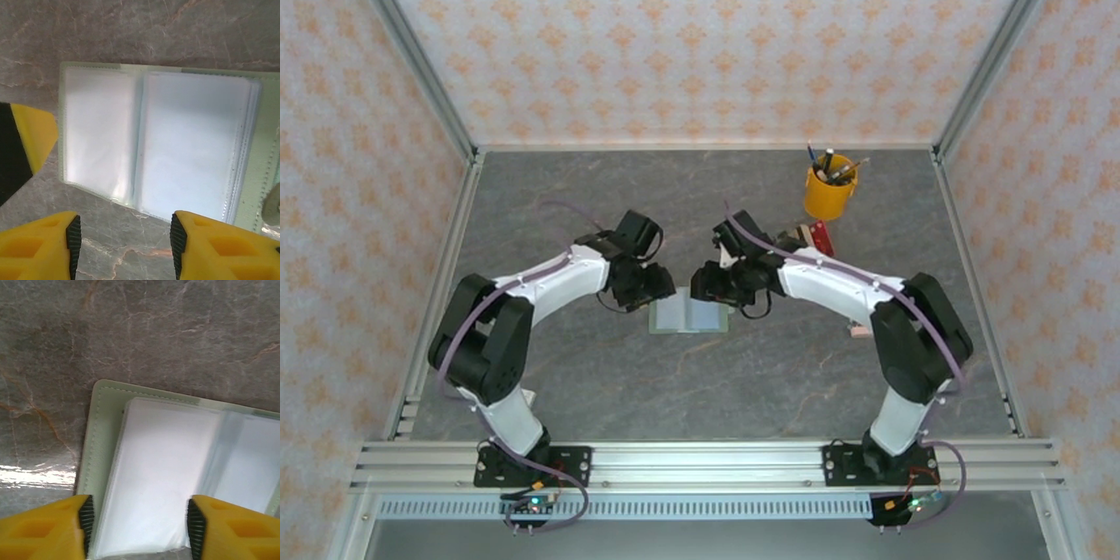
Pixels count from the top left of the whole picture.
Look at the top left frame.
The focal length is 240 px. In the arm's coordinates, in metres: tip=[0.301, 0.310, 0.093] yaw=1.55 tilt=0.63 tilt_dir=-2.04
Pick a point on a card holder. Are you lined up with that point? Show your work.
Card holder: at (183, 139)
Where the gripper would land if lowered straight down: (183, 171)
Offset right in the image ≈ -0.001 m
Offset up in the image ≈ 0.020 m
Image right, in the arm's axes = (cos(yaw), sin(yaw)) = (cos(1.55), sin(1.55)) = (0.021, 1.000)
Image up, in the arm's axes = (-sin(yaw), cos(yaw)) = (-1.000, 0.021)
Move = offset right × image right + offset up × image up = -0.001 × (0.021, 1.000) + 0.020 × (-1.000, 0.021) = (-0.020, -0.001) m
New position = tip + move = (0.301, 0.310) + (-0.020, -0.001) = (0.281, 0.309) m
Length of the move = √((-0.020)² + (-0.001)²) = 0.02002 m
Lined up (within 0.02 m)? 0.02002 ≥ 0.02, so no
